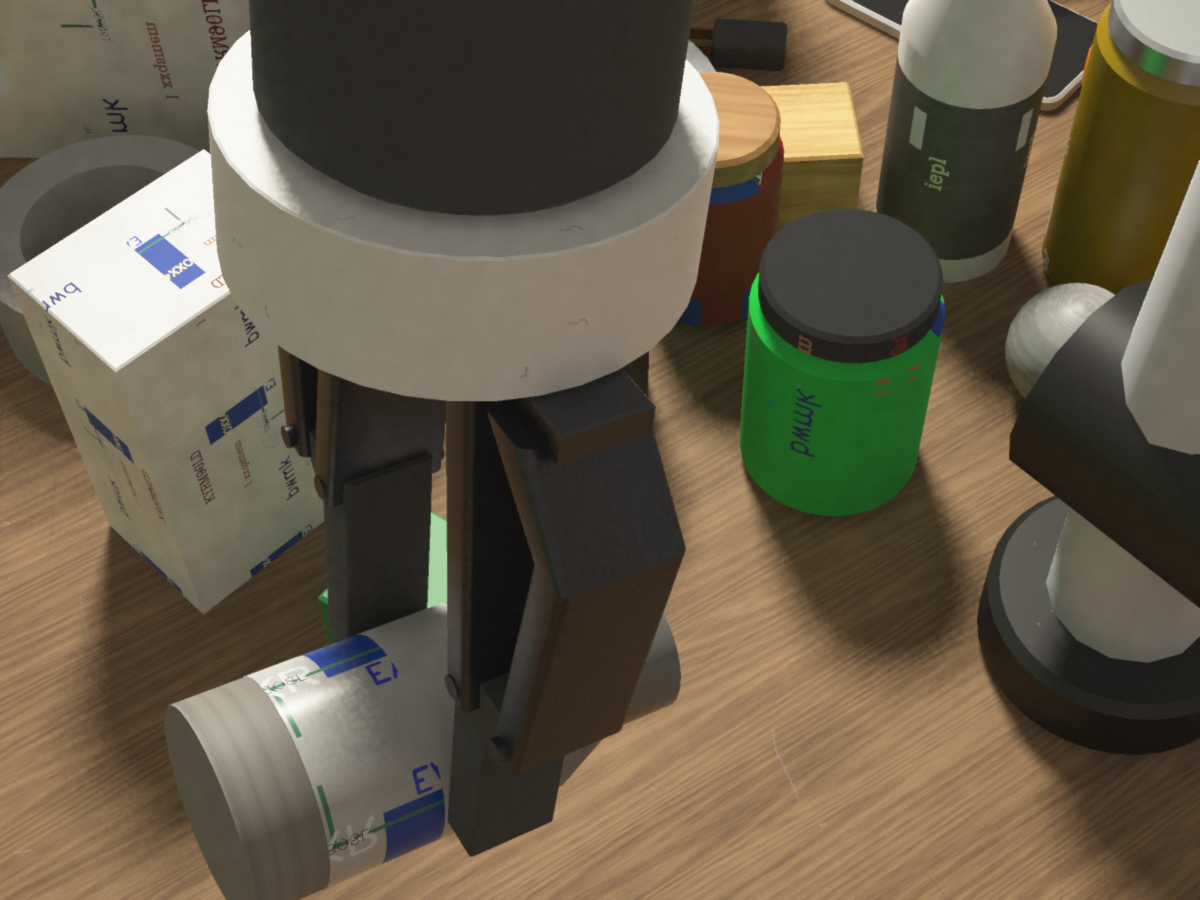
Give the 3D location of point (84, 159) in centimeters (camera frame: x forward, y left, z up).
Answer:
(82.4, 23.2, 13.1)

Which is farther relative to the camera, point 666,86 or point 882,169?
point 882,169

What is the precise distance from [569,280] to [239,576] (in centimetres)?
51.8

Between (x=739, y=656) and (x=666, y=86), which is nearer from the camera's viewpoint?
(x=666, y=86)

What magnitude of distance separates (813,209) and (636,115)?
60.9 centimetres

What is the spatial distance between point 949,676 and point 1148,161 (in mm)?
223

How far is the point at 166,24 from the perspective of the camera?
0.824m

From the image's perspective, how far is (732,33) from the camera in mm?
913

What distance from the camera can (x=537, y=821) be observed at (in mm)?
343

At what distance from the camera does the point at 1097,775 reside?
684 mm

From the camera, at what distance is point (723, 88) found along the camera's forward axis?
764mm

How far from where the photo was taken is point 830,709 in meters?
0.703

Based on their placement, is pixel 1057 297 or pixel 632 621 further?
pixel 1057 297

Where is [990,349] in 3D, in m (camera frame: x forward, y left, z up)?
(0.810, -0.173, 0.044)

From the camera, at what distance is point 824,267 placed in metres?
0.688

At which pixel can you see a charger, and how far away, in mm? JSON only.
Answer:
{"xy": [744, 44], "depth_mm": 909}

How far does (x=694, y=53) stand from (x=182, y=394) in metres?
0.365

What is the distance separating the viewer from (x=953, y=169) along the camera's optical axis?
77.8 cm
